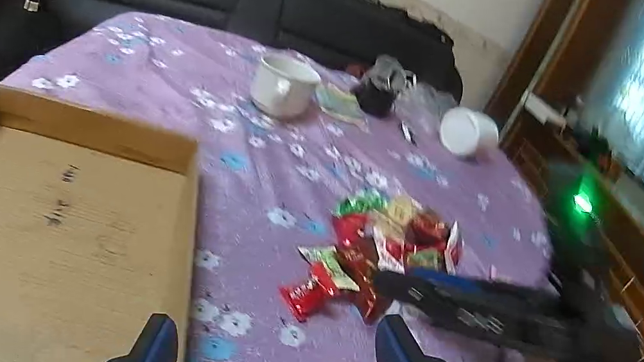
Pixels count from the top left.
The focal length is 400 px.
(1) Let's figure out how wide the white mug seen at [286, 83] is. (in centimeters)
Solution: 7.7 cm
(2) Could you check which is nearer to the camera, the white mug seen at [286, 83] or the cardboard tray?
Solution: the cardboard tray
